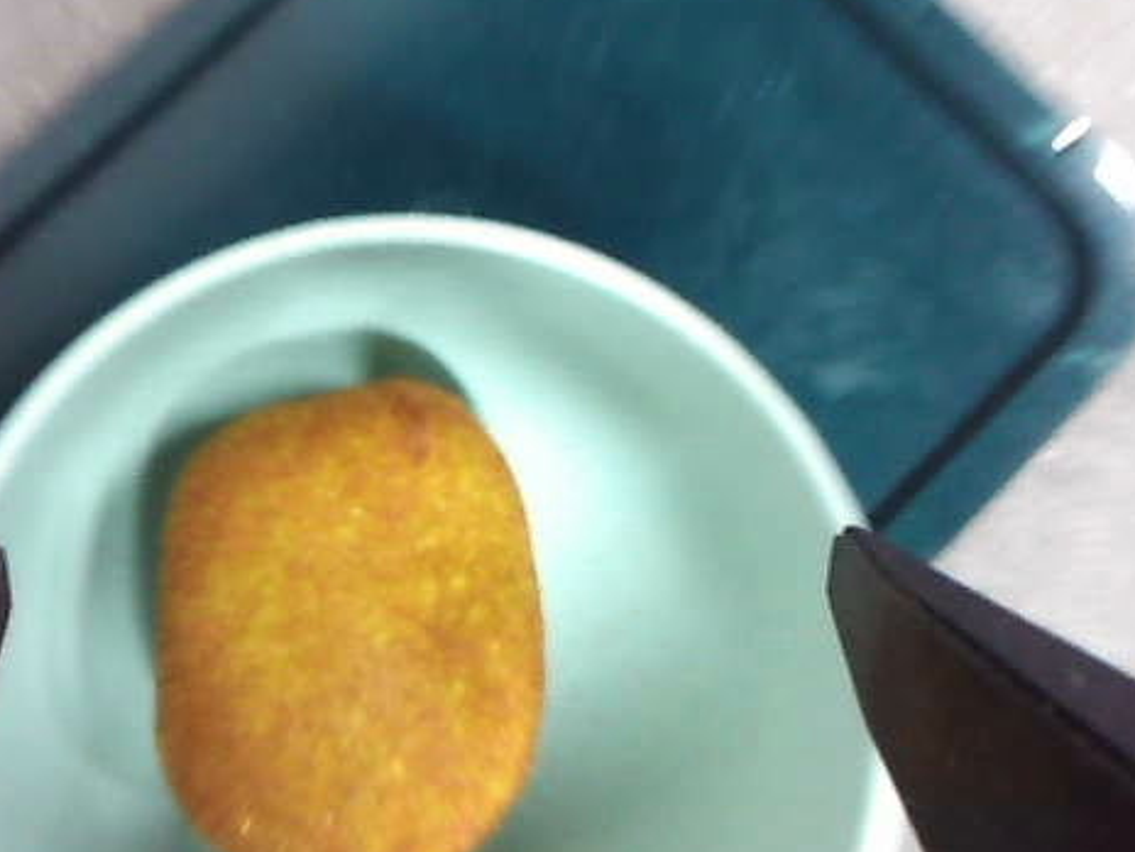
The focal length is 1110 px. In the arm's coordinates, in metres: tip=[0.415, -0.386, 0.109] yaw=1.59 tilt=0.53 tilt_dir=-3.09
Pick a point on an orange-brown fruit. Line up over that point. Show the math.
Orange-brown fruit: pixel (351, 627)
Spot straight below the gripper: (437, 551)
Error right in the picture ≈ -0.011 m
Error up in the picture ≈ -0.010 m
Picture right, in the arm's axes = (cos(yaw), sin(yaw)) = (cos(1.59), sin(1.59)) = (-0.019, 1.000)
Picture up, in the arm's axes = (-sin(yaw), cos(yaw)) = (-1.000, -0.019)
Move = error right × picture right + error up × picture up = -0.011 × (-0.019, 1.000) + (-0.010) × (-1.000, -0.019) = (0.010, -0.011) m
New position = tip + move = (0.415, -0.386) + (0.010, -0.011) = (0.425, -0.397) m
Length of the move = √(0.010² + (-0.011)²) = 0.015 m
Lined up before moving (within 0.02 m)? 0.015 < 0.02, so yes
